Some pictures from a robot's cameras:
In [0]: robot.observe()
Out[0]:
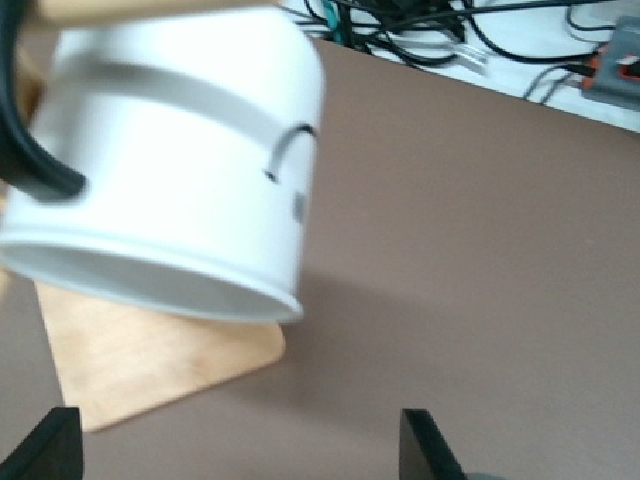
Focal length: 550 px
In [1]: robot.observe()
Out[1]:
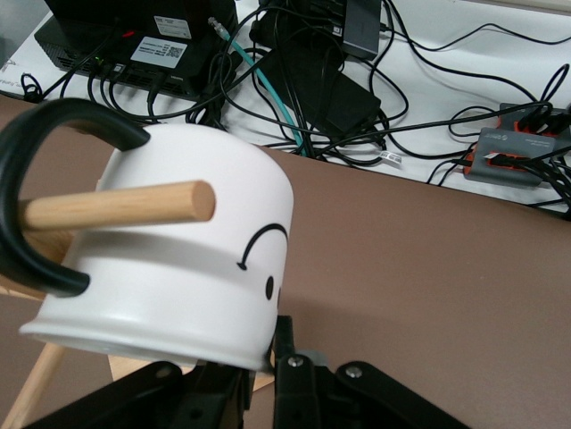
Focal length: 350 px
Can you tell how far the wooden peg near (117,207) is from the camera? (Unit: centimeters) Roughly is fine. ~8 centimeters
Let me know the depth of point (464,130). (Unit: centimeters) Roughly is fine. ~51 centimeters
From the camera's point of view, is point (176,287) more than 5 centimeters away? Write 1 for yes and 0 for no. 1
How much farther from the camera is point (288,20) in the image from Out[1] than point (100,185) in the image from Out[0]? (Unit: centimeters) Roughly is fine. 40 centimeters
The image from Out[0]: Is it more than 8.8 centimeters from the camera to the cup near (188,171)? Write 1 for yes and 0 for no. 1
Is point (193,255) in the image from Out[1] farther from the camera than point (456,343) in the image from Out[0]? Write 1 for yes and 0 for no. 0
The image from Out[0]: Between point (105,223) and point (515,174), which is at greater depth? point (515,174)
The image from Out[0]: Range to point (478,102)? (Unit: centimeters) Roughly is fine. ~49 centimeters
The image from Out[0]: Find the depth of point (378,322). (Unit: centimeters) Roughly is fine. ~42 centimeters
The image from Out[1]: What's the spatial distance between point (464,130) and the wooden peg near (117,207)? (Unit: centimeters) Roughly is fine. ~53 centimeters
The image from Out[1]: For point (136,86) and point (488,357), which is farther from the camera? point (136,86)
